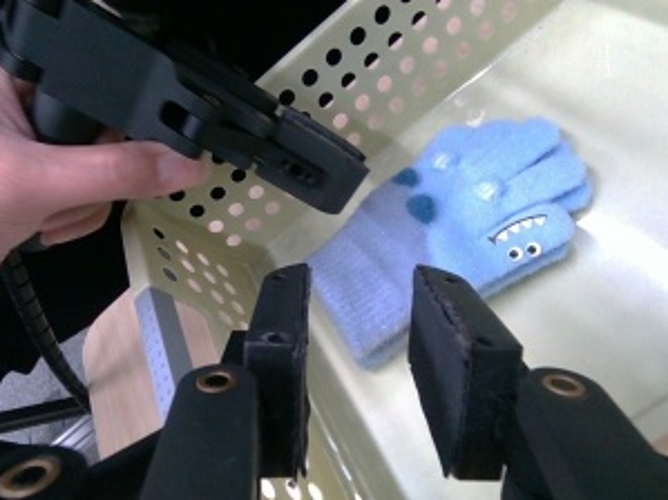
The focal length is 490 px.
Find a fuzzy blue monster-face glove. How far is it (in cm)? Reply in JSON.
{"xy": [465, 215], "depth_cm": 21.1}
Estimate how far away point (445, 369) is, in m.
0.084
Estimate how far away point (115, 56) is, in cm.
14.3
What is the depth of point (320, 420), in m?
0.224
